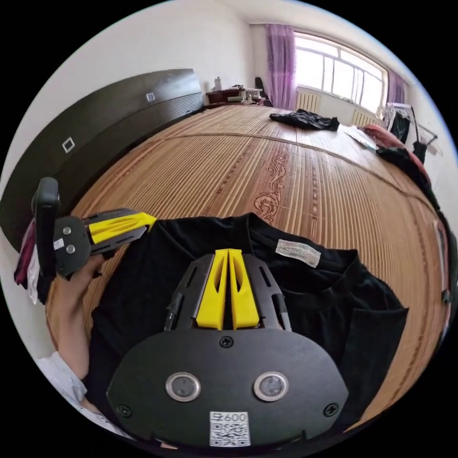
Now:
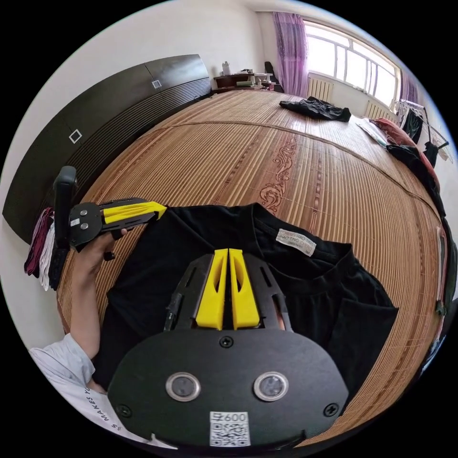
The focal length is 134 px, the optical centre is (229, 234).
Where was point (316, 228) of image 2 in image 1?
[317, 236]
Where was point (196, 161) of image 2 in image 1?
[186, 172]
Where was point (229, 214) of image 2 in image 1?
[221, 226]
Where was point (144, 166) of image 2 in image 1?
[133, 178]
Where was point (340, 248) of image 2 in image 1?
[345, 256]
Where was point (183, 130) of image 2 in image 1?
[174, 142]
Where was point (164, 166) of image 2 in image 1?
[153, 178]
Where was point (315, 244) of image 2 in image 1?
[319, 253]
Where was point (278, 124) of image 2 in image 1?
[269, 135]
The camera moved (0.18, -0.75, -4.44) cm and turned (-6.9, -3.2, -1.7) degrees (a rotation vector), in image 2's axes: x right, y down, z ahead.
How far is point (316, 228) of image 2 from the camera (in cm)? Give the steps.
In image 1: (317, 236)
Lens distortion: too large to triangulate
Depth ≈ 35.9 cm
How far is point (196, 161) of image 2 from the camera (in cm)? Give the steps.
In image 1: (186, 172)
Lens distortion: too large to triangulate
Depth ≈ 57.7 cm
